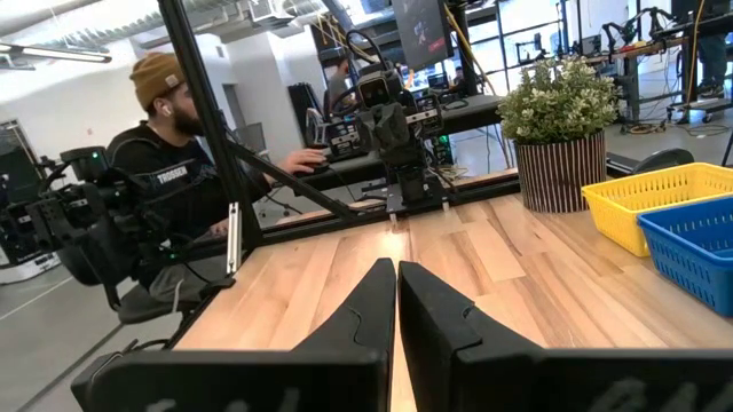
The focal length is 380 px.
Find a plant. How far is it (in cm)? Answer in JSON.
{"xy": [558, 109], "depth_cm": 53.7}
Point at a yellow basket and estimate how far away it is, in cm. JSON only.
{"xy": [630, 196], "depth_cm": 50.2}
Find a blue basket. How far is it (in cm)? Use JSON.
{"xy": [683, 256], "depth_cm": 34.0}
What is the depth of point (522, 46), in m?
3.717
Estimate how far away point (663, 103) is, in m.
3.621
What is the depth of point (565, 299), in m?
0.397
